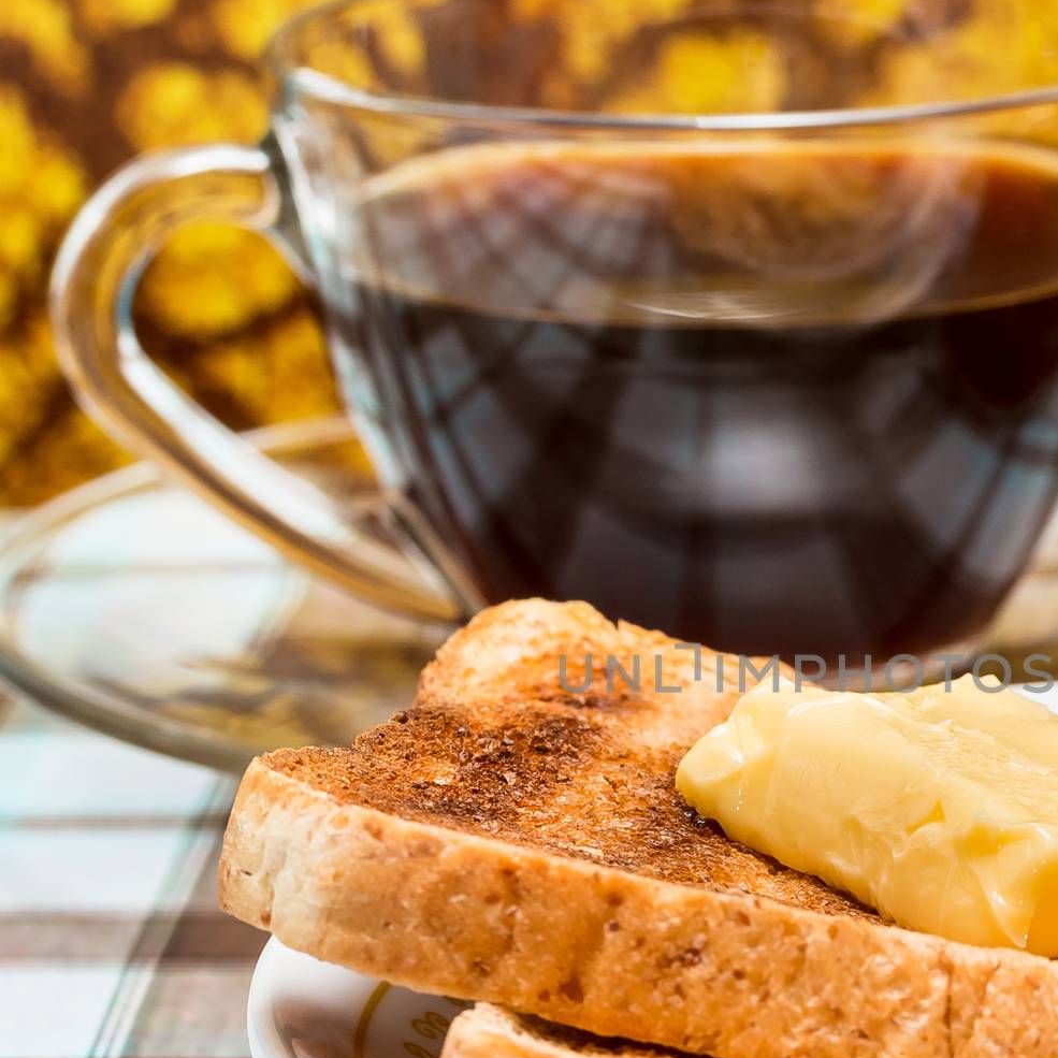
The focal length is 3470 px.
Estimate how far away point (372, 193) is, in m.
0.355
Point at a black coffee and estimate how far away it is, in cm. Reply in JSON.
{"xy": [741, 378], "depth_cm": 34.5}
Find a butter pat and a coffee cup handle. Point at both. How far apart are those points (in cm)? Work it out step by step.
Butter pat: pixel (970, 819), depth ≈ 26.4 cm
Coffee cup handle: pixel (171, 409), depth ≈ 37.4 cm
Offset in the image plane ≈ 9.0 cm
Depth offset = 37.4 − 26.4 = 11.0 cm
Distance = √(offset in the image plane² + depth offset²) = √(9.0² + 11.0²) = 14.2 cm
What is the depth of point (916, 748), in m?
0.271
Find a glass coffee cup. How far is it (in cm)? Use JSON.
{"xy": [690, 275], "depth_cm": 34.5}
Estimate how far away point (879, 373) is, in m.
0.348
